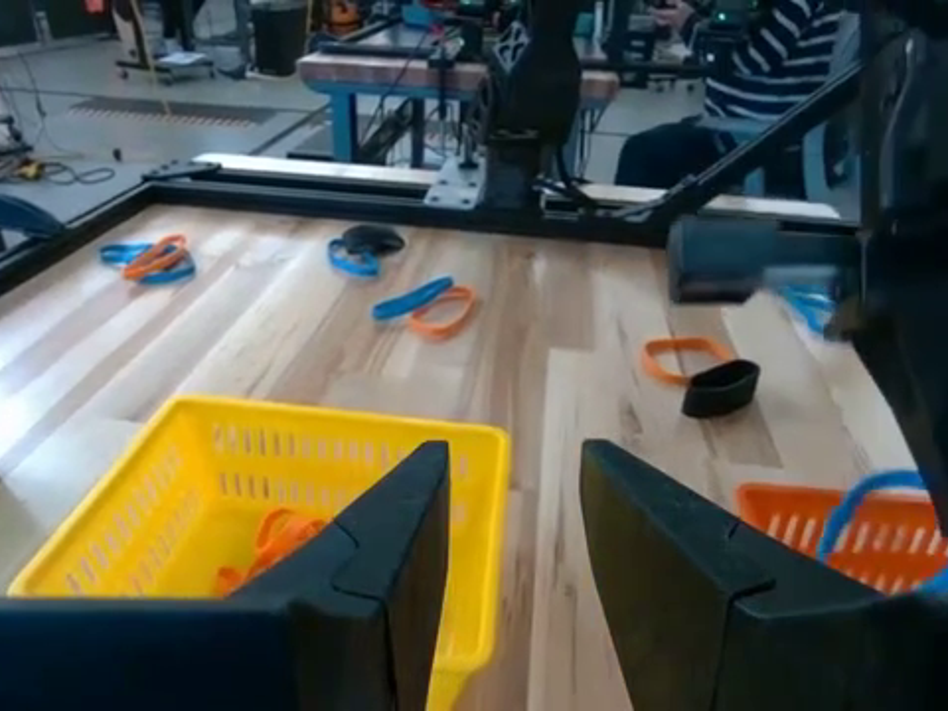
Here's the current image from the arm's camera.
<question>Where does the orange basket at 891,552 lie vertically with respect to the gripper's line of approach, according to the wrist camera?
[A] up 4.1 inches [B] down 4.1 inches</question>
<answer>B</answer>
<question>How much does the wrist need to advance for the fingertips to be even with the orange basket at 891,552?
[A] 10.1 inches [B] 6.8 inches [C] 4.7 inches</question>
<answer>C</answer>
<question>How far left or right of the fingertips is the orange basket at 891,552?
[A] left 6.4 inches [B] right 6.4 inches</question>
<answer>B</answer>
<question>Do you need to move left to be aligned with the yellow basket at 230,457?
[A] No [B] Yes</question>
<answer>B</answer>
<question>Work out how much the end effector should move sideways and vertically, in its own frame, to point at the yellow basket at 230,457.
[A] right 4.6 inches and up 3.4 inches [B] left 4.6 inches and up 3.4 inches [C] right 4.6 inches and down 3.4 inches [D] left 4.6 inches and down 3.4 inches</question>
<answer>D</answer>
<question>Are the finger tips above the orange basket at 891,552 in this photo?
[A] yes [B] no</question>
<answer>A</answer>
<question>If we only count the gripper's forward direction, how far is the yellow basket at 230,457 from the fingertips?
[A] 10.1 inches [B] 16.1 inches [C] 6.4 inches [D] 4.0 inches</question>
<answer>C</answer>
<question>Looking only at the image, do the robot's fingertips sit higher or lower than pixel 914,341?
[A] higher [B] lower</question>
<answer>B</answer>
